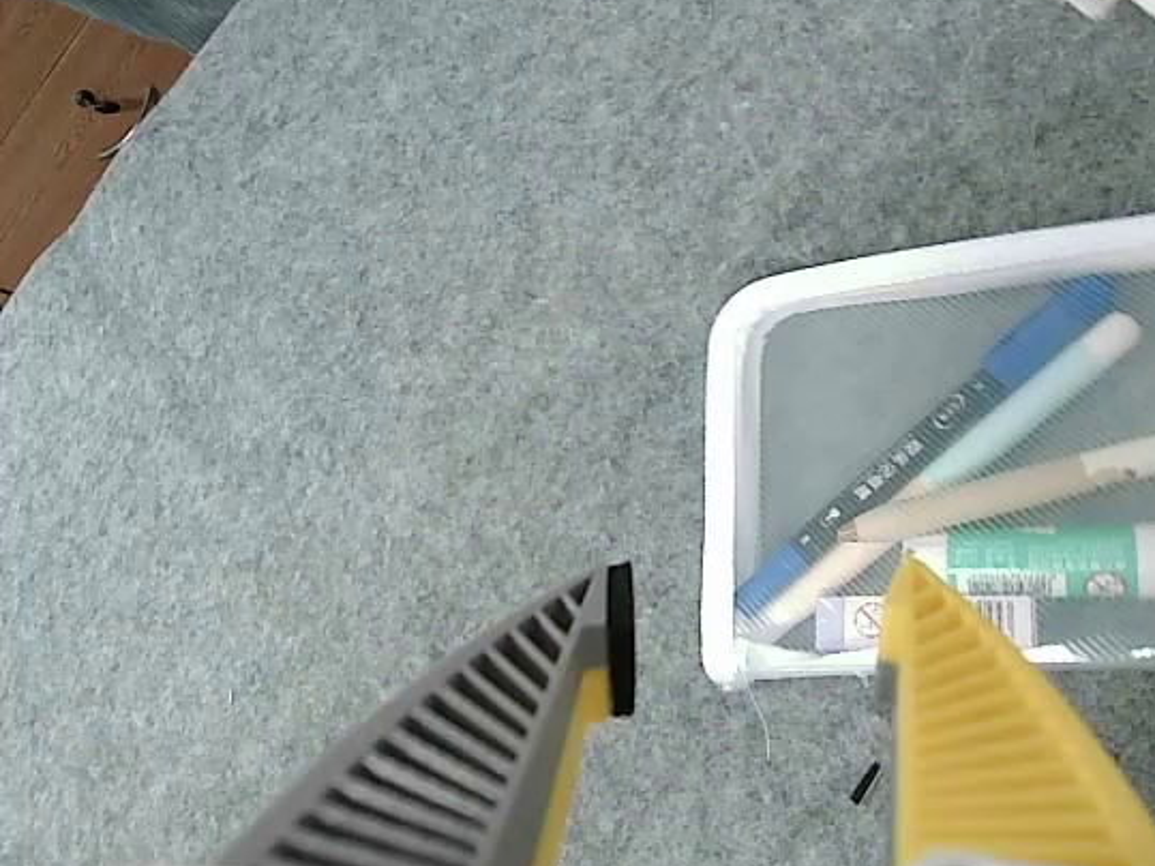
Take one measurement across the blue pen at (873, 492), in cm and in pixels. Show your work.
Actual size ≈ 14.6 cm
Endpoints: (735, 621), (1106, 277)
Size in pixels = √((1106 - 735)² + (621 - 277)²) = 506 px
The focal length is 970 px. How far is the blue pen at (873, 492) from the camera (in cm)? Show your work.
Depth = focal length × actual size / size in pixels = 970 × 14.6 / 506 = 28.0 cm
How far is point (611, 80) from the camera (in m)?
0.368
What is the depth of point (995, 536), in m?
0.271
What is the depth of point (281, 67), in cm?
43.4
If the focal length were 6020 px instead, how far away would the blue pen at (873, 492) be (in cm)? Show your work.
Depth = focal length × actual size / size in pixels = 6020 × 14.6 / 506 = 173.7 cm
